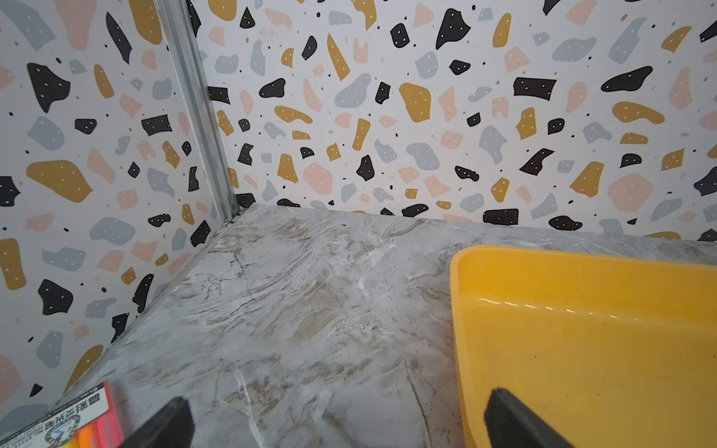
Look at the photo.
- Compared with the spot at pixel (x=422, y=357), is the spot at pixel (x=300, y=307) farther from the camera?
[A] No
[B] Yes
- B
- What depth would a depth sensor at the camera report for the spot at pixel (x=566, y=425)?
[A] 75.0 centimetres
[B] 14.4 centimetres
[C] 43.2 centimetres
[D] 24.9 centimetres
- D
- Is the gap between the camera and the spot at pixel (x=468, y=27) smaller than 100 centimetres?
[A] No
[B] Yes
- B
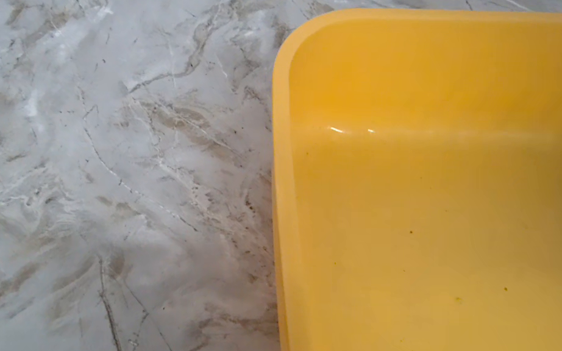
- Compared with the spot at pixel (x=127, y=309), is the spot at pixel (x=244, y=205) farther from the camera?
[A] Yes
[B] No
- A
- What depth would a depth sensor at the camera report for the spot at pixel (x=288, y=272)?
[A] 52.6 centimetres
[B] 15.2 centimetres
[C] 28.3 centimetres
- B
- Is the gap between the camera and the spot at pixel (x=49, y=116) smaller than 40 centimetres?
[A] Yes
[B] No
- A
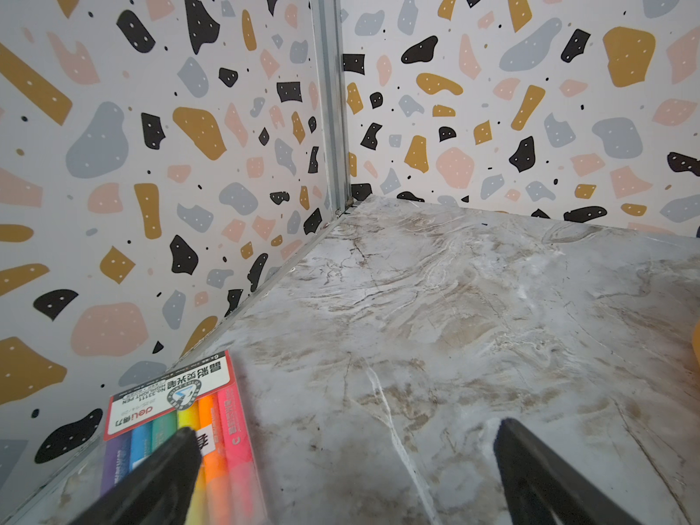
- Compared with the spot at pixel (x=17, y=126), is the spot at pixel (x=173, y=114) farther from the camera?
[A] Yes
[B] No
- A
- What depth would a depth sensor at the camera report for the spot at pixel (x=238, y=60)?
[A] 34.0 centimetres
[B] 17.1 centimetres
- A
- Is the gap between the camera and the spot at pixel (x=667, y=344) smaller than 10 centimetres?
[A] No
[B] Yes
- A
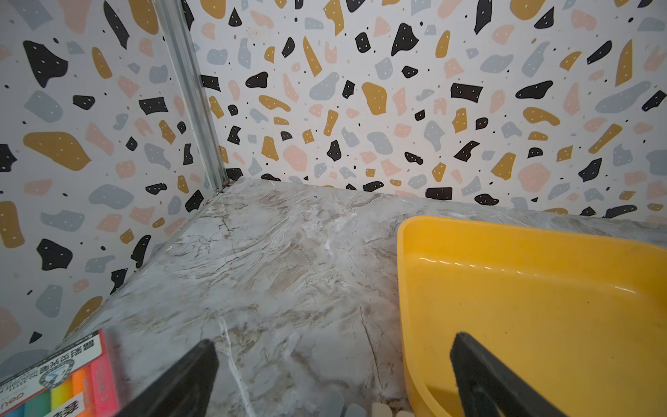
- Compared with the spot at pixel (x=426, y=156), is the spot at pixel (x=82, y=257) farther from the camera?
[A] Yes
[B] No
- B
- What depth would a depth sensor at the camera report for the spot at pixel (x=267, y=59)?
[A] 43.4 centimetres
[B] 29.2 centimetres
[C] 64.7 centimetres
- A
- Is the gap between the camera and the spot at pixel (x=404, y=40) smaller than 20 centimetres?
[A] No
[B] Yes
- A
